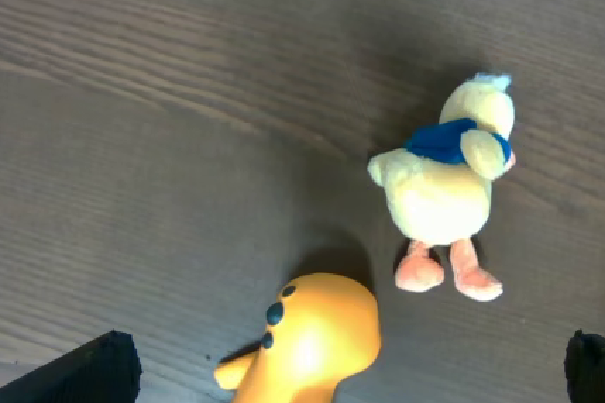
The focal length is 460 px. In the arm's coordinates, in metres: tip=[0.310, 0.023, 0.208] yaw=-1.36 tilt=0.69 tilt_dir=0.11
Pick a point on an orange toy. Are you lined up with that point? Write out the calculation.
Orange toy: pixel (320, 344)
Where the gripper would land if it went straight down: (320, 325)
Gap right in the image ≈ 0.001 m
Gap up in the image ≈ -0.010 m
Image right, in the arm's axes = (cos(yaw), sin(yaw)) = (cos(-1.36), sin(-1.36)) = (0.209, -0.978)
Image up, in the arm's axes = (-sin(yaw), cos(yaw)) = (0.978, 0.209)
Move = gap right × image right + gap up × image up = 0.001 × (0.209, -0.978) + (-0.010) × (0.978, 0.209) = (-0.010, -0.003) m
New position = tip + move = (0.310, 0.023) + (-0.010, -0.003) = (0.300, 0.020) m
Length of the move = √((-0.010)² + (-0.003)²) = 0.010 m
Lined up (within 0.02 m)? 0.010 < 0.02, so yes
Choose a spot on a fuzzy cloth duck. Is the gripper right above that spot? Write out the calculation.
Fuzzy cloth duck: pixel (436, 175)
Where the gripper would land if it went straight down: (320, 325)
Gap right in the image ≈ 0.065 m
Gap up in the image ≈ 0.085 m
Image right, in the arm's axes = (cos(yaw), sin(yaw)) = (cos(-1.36), sin(-1.36)) = (0.209, -0.978)
Image up, in the arm's axes = (-sin(yaw), cos(yaw)) = (0.978, 0.209)
Move = gap right × image right + gap up × image up = 0.065 × (0.209, -0.978) + 0.085 × (0.978, 0.209) = (0.097, -0.046) m
New position = tip + move = (0.310, 0.023) + (0.097, -0.046) = (0.407, -0.023) m
Length of the move = √(0.097² + (-0.046)²) = 0.107 m
Lined up (within 0.02 m)? 0.107 ≥ 0.02, so no
